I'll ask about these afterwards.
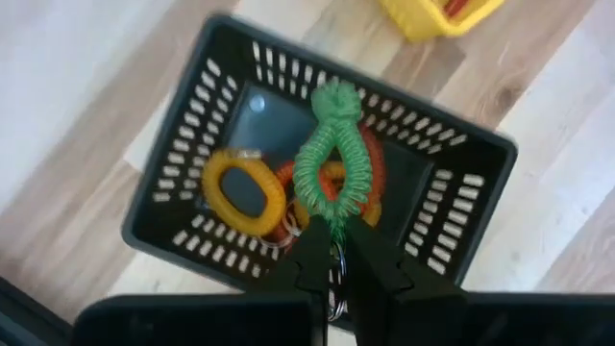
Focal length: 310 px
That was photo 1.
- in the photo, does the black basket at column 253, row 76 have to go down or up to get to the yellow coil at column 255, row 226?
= down
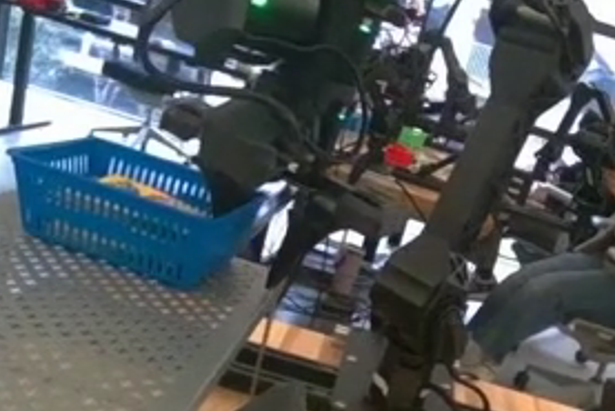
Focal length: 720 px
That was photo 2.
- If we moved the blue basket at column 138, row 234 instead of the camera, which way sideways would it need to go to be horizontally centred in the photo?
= right
